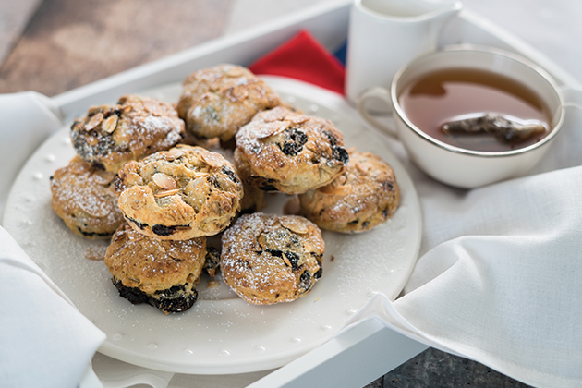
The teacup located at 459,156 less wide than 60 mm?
nope
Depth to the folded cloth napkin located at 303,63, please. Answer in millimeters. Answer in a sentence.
I'd say 533 mm.
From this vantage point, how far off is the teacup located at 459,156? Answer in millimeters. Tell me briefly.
Maybe 425 mm.
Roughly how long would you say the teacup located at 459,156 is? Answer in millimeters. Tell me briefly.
119 mm.
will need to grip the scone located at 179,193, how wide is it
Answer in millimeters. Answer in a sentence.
It's about 59 mm across.
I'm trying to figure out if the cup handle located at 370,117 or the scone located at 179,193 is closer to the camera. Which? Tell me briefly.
Closer: the scone
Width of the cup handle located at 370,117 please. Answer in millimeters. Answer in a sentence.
It measures about 20 mm.
